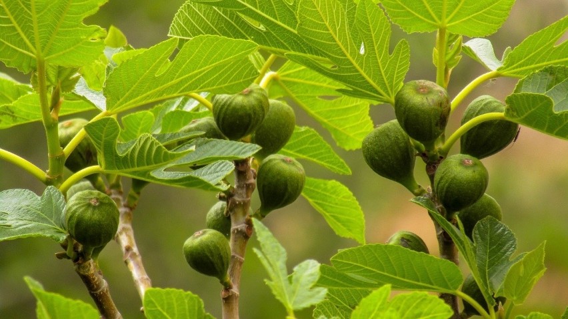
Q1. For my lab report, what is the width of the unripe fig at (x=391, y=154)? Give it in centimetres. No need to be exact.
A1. 3

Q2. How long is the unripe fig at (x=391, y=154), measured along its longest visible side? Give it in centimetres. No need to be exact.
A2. 5

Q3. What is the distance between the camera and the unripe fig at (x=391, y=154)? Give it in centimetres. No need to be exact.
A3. 71

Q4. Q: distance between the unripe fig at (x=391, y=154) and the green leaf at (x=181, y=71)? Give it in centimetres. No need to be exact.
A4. 15

